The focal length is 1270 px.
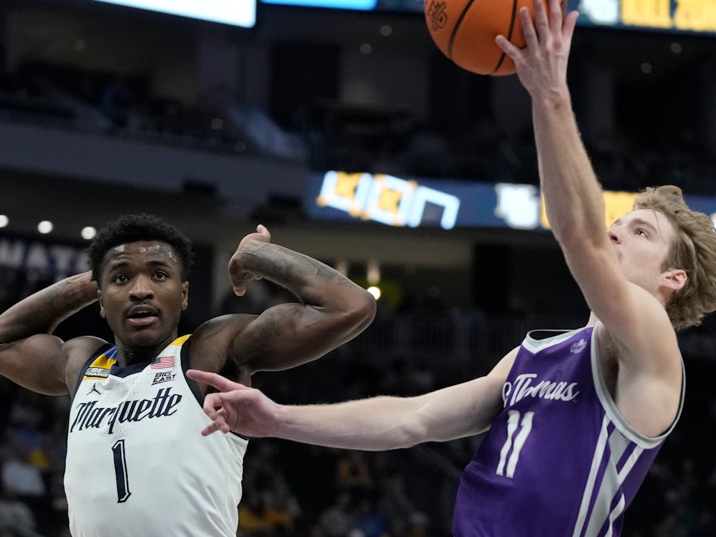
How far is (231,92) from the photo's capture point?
2665 cm

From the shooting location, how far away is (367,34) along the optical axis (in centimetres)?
2922

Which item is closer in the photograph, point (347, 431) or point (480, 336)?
point (347, 431)

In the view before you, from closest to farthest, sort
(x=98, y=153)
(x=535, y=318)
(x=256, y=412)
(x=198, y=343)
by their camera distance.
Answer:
1. (x=256, y=412)
2. (x=198, y=343)
3. (x=98, y=153)
4. (x=535, y=318)

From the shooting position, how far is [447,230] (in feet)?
89.9

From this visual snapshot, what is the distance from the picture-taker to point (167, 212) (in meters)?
24.6

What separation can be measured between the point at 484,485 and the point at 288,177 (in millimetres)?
20140

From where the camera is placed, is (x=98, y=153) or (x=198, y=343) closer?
(x=198, y=343)

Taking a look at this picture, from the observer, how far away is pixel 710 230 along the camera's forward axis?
3.83 meters

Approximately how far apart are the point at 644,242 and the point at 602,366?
409 millimetres

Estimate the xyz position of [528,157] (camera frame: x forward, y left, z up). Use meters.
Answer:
(26.50, -3.56, 2.32)

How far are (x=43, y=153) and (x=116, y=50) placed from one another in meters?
7.32

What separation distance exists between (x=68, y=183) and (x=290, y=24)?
8.68 metres

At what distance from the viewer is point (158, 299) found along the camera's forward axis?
4.54 meters

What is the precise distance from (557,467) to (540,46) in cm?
117

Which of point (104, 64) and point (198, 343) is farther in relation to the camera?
point (104, 64)

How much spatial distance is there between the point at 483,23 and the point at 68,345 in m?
2.23

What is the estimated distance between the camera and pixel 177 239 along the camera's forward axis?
4743 mm

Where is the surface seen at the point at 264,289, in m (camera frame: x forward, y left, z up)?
(25.93, 1.92, -0.43)

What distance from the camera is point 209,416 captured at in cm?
341

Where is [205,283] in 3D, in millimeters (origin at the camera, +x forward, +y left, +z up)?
(27580, 3326, -333)

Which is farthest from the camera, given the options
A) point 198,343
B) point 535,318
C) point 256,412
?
point 535,318

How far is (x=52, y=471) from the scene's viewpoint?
649 inches
